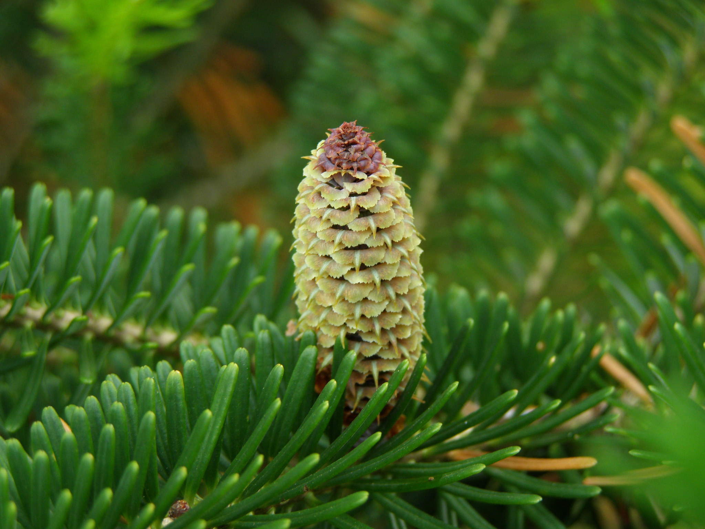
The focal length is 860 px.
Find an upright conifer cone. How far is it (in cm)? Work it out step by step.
Position in the image: (359, 259)
Opposite edges: (342, 124), (374, 391)
Apparent size = √((374 - 342)² + (391 - 124)²) = 269 px
True size ≈ 5.0 cm
Depth = focal length · true size / apparent size = 860 · 5.0 / 269 = 16.0 cm
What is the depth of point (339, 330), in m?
0.16
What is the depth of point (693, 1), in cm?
23.5
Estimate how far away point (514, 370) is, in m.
0.20
